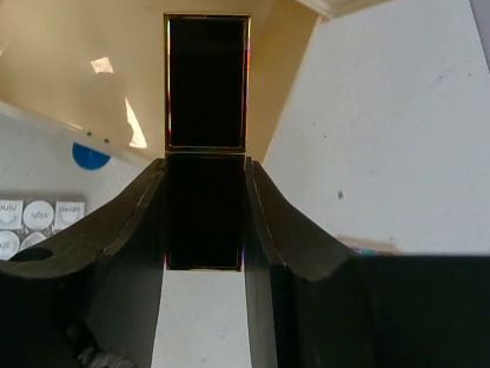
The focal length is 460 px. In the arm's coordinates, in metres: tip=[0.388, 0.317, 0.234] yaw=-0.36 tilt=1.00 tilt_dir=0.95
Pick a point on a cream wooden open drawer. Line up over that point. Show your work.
Cream wooden open drawer: at (73, 27)
Going straight down, the gripper lands at: (207, 168)
Gap right in the picture ≈ -0.035 m
Gap up in the picture ≈ 0.071 m
Picture right, in the arm's axes = (cos(yaw), sin(yaw)) = (cos(-0.36), sin(-0.36)) = (0.936, -0.352)
Picture up, in the arm's axes = (-sin(yaw), cos(yaw)) = (0.352, 0.936)
Move = gap right × picture right + gap up × picture up = -0.035 × (0.936, -0.352) + 0.071 × (0.352, 0.936) = (-0.008, 0.079) m
New position = tip + move = (0.388, 0.317) + (-0.008, 0.079) = (0.380, 0.396) m
Distance to move = √((-0.008)² + 0.079²) = 0.079 m
Already lined up (within 0.02 m)? 0.079 ≥ 0.02, so no
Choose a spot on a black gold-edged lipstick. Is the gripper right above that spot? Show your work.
Black gold-edged lipstick: at (206, 80)
Going straight down, the gripper lands at: (207, 168)
Gap right in the picture ≈ -0.010 m
Gap up in the picture ≈ 0.024 m
Picture right, in the arm's axes = (cos(yaw), sin(yaw)) = (cos(-0.36), sin(-0.36)) = (0.936, -0.352)
Picture up, in the arm's axes = (-sin(yaw), cos(yaw)) = (0.352, 0.936)
Move = gap right × picture right + gap up × picture up = -0.010 × (0.936, -0.352) + 0.024 × (0.352, 0.936) = (-0.001, 0.026) m
New position = tip + move = (0.388, 0.317) + (-0.001, 0.026) = (0.387, 0.343) m
Distance to move = √((-0.001)² + 0.026²) = 0.026 m
Lined up (within 0.02 m)? 0.026 ≥ 0.02, so no
